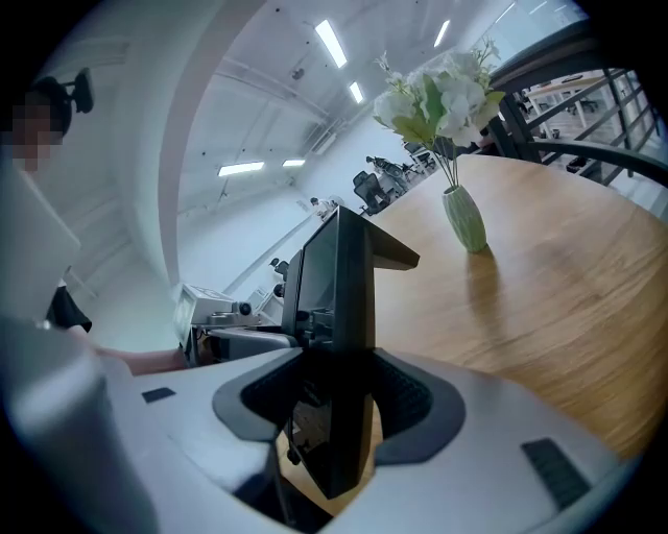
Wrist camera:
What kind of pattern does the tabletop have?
It has a light brown wood grain.
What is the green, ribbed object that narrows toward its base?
It is a vase.
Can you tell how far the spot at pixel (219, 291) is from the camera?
It's 2.51 meters away.
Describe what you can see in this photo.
A gripper with grey and black jaws is around a black, angular object at a light wooden table. A vase of white flowers stands on the table, and a person with a blurred face is at the left. Behind them is a bright room with white walls, ceiling lights and office chairs.
